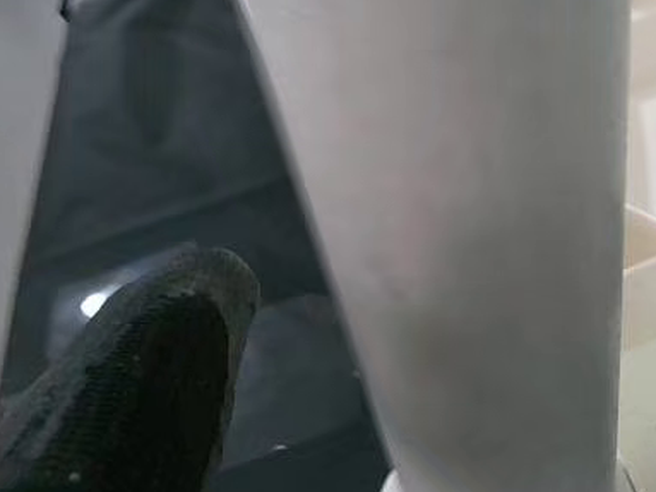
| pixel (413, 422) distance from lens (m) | 0.105 |
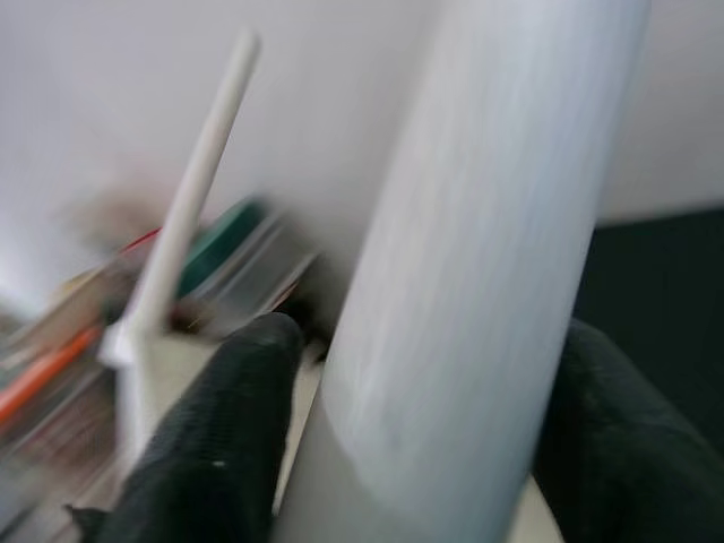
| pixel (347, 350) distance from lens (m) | 0.070 |
